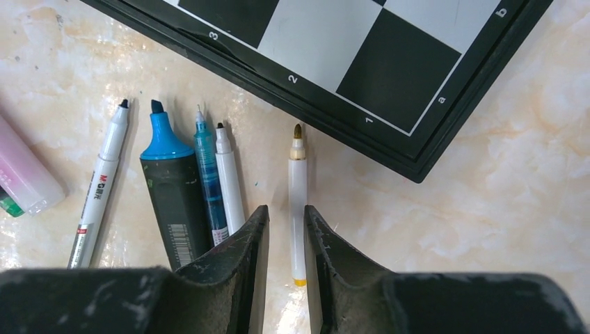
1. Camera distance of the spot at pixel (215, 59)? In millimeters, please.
122 mm.
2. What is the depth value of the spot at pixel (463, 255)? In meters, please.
0.161 m.
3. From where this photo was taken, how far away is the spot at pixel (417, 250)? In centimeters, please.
16.3 cm.
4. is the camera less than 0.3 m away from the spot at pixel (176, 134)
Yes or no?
Yes.
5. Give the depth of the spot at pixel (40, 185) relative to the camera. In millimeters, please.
160 mm.
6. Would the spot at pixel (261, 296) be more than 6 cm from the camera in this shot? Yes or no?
Yes.
